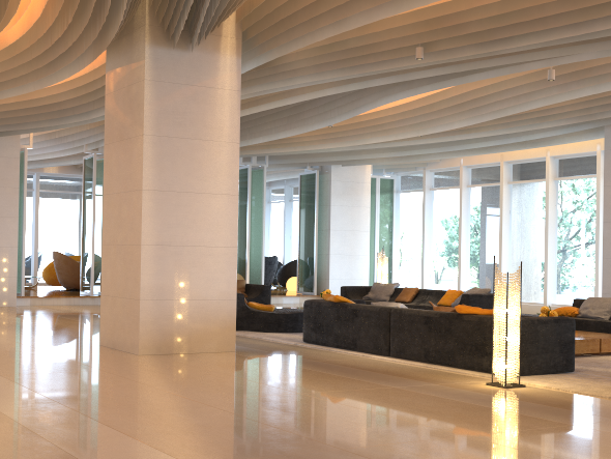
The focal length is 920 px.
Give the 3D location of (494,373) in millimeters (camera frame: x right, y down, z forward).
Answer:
(1879, 1437, 9265)

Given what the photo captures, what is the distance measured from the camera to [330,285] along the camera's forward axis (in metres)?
23.4

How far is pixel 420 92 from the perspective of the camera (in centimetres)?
1320

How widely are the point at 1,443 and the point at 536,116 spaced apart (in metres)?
12.8

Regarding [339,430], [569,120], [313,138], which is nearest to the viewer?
[339,430]

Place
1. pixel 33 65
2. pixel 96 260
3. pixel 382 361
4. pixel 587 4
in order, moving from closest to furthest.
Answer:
pixel 587 4, pixel 382 361, pixel 33 65, pixel 96 260

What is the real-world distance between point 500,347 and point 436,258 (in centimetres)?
1559

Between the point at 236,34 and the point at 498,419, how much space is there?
20.0 ft

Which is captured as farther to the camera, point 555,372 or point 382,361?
point 382,361

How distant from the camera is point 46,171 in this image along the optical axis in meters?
26.6

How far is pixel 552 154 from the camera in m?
20.6

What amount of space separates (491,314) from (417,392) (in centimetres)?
184

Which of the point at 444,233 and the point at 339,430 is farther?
the point at 444,233

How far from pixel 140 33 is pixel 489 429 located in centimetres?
637

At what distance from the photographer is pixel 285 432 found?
5.94 meters

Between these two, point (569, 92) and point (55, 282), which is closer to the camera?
point (569, 92)

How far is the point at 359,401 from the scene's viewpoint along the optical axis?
289 inches

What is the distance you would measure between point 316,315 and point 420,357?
2.09 m

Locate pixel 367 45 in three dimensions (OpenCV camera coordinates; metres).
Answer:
(0.75, -2.27, 11.43)

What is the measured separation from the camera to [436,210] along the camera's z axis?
24056 mm

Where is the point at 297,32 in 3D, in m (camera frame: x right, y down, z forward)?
(-0.09, -2.18, 10.25)

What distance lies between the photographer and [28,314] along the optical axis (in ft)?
54.6

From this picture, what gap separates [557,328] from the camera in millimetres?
9425
